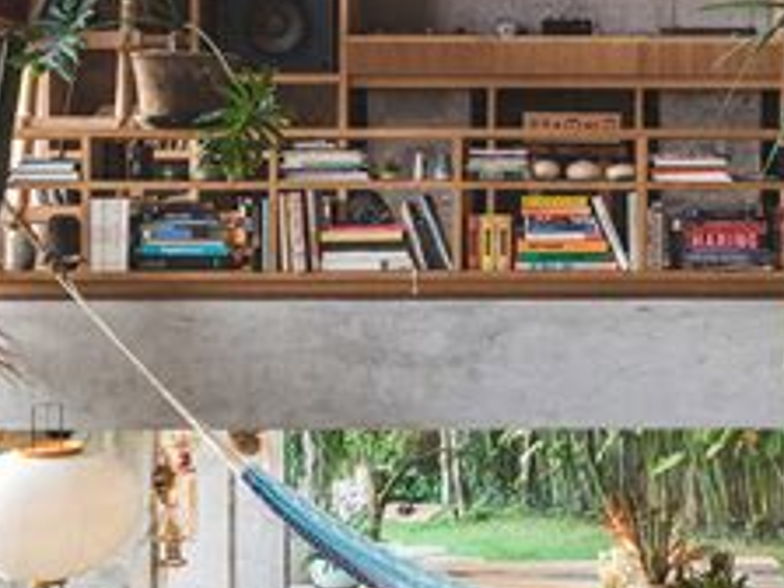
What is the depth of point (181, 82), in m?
5.137
